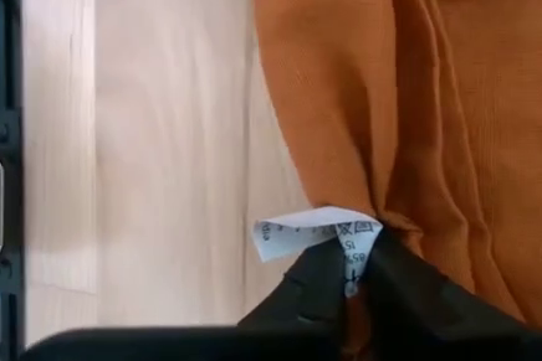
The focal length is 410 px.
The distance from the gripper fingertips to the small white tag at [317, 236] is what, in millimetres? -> 19 millimetres
